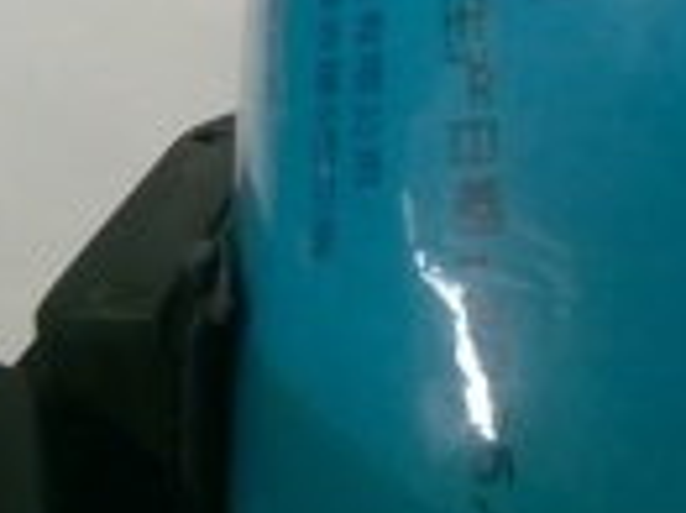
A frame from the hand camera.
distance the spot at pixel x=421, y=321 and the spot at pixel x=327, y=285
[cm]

0.7 cm

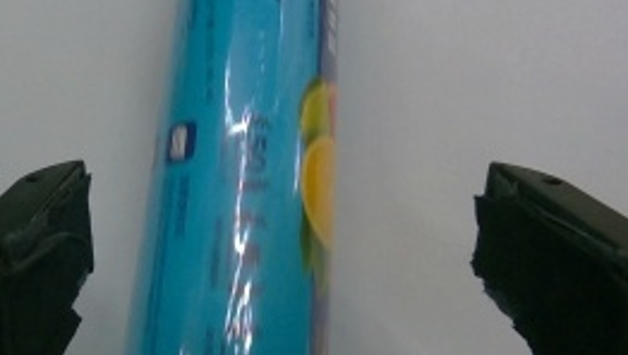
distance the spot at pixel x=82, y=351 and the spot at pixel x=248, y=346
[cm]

8.5 cm

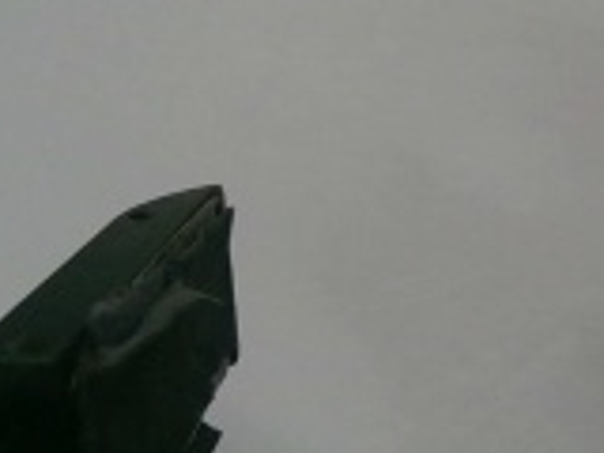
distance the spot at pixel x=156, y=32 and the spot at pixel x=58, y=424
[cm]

17.8 cm

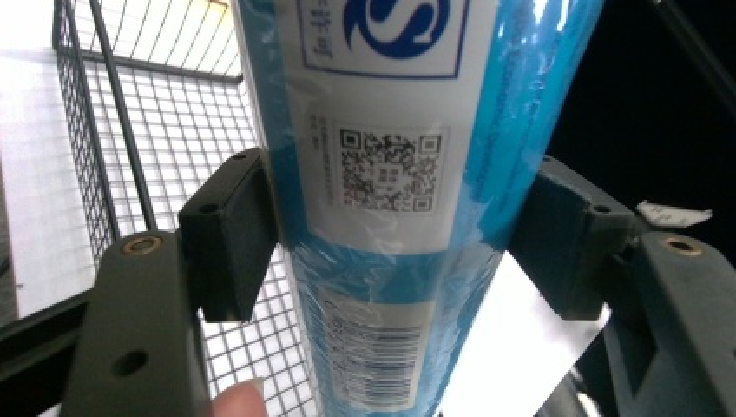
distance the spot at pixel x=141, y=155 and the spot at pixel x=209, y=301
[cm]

24.9 cm

